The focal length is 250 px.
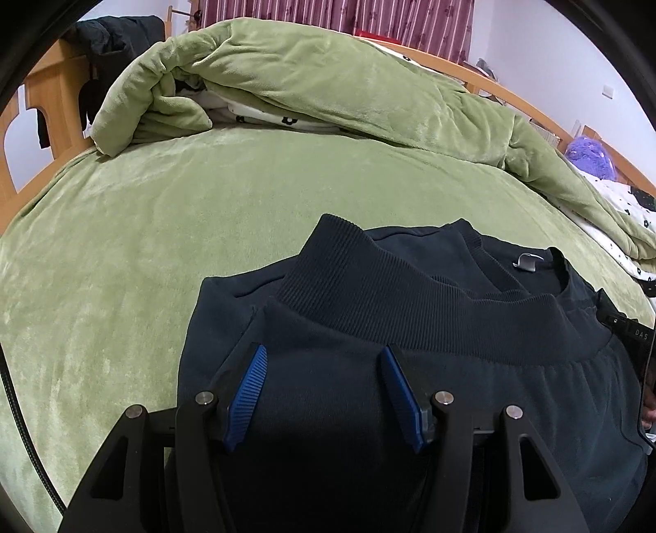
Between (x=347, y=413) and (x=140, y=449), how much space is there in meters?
0.083

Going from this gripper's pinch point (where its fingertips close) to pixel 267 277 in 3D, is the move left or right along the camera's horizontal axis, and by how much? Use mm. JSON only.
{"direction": "left", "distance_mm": 35}

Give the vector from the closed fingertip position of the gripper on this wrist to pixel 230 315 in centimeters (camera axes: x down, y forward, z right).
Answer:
(-1.8, 0.2, -5.2)

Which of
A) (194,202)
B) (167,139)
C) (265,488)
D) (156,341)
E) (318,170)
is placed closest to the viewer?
(265,488)

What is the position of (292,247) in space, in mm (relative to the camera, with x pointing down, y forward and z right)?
(-28, 184, -23)

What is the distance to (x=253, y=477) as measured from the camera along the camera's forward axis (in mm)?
80

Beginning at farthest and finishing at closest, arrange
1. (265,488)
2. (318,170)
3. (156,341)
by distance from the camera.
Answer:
1. (318,170)
2. (156,341)
3. (265,488)

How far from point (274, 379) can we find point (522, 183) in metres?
0.613

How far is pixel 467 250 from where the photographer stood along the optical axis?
0.597 ft

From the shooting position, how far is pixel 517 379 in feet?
0.376

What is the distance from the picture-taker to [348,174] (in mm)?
279

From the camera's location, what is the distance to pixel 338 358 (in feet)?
0.383

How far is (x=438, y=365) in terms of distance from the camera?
4.80 inches

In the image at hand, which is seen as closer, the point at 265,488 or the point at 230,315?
the point at 265,488

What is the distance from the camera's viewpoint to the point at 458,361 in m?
0.124

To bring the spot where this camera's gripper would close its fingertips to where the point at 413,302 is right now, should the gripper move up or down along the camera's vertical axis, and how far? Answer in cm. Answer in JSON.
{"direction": "up", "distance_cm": 2.5}

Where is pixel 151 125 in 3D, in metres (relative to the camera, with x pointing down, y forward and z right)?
(-0.326, 0.343, -0.351)

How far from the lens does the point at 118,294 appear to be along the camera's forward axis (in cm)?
13.7

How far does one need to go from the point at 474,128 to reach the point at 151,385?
64.3cm

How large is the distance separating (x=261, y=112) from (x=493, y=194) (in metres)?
0.412

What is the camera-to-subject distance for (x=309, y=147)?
32.9cm

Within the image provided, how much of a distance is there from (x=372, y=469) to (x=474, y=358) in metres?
0.086

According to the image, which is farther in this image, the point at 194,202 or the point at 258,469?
the point at 194,202

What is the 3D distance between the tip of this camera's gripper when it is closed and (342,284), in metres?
0.037

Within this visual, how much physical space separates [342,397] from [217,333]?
72mm

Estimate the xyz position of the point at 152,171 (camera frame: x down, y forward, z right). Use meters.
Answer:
(-0.157, 0.263, -0.236)

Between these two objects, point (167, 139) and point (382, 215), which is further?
point (167, 139)
